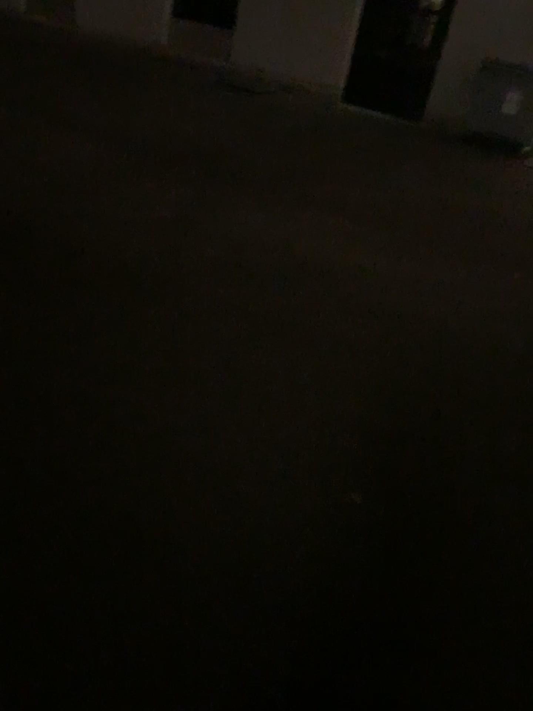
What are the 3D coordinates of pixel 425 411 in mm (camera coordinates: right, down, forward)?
(723, 287, 2697)

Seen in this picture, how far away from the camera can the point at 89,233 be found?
158 inches

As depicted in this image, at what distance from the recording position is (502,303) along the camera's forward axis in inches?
159

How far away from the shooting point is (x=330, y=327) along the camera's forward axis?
10.9ft

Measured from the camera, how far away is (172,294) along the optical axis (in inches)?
134

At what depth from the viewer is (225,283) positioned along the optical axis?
144 inches

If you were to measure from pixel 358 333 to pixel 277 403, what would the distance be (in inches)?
36.0

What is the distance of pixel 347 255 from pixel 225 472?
264cm

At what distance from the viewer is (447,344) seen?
132 inches

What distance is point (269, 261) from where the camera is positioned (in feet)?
13.4

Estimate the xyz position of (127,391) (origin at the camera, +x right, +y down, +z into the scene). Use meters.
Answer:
(-0.58, 0.18, 2.51)

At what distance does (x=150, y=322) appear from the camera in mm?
3084

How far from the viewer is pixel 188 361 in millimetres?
2801

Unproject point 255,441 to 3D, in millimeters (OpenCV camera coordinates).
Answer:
(-40, 367, 2326)
